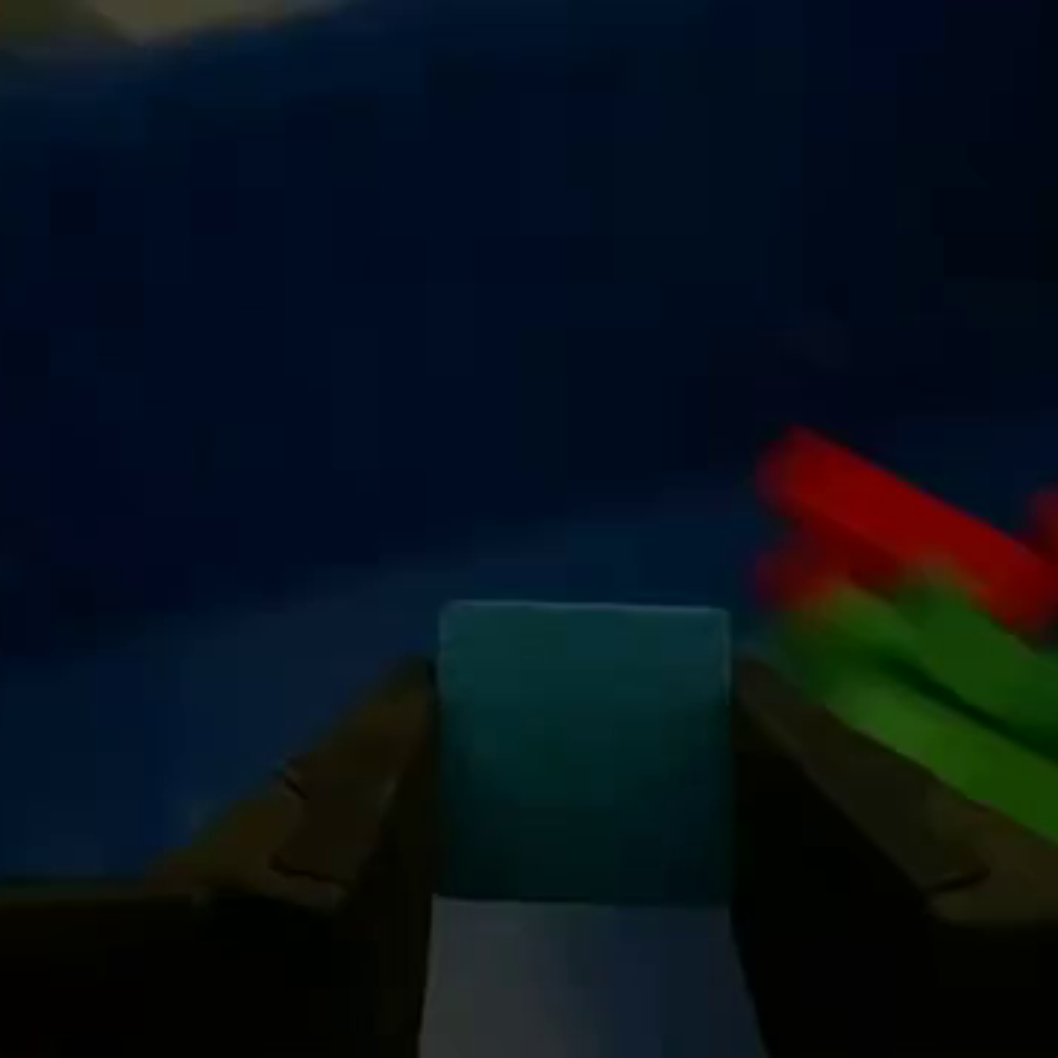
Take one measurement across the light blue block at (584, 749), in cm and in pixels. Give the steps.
Physical size ≈ 2.8 cm
Edges: (584, 606), (584, 900)
Size in the image = 900 − 606 = 294 px
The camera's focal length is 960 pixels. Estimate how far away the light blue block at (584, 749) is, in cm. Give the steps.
Distance from the camera = focal length × physical size ÷ size in the image = 960 × 2.8 ÷ 294 = 9.1 cm
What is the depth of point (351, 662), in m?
0.332
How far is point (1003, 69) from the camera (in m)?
0.251
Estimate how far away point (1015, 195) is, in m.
0.284
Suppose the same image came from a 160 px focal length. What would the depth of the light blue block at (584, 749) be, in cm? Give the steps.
Distance from the camera = focal length × physical size ÷ size in the image = 160 × 2.8 ÷ 294 = 1.5 cm
